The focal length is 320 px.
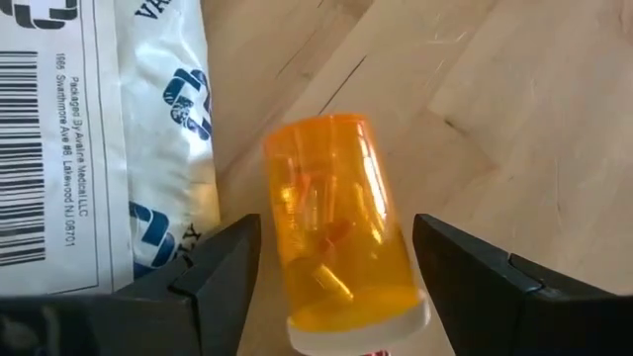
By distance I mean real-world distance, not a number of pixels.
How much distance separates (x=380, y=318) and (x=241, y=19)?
12.2cm

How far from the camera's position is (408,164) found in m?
0.13

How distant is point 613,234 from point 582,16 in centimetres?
10.3

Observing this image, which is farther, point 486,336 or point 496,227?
point 496,227

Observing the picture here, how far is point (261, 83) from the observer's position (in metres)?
0.13

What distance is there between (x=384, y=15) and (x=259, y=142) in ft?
0.25

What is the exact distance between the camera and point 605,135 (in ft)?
0.49

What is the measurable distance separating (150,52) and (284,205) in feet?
0.19

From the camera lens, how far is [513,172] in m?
0.14

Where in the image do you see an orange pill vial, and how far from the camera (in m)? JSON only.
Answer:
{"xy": [341, 227], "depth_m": 0.091}

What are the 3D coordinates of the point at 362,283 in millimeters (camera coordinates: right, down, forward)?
(13, 29, 89)

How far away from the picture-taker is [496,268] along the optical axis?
0.07 metres

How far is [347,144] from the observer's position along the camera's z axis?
96mm

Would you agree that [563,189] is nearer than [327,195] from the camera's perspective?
No

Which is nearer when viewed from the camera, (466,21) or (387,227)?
(387,227)

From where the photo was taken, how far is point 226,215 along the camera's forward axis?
0.12m

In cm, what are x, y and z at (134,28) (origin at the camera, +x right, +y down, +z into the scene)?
(-5.1, -4.2, 8.8)

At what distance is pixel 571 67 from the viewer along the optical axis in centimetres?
14.8
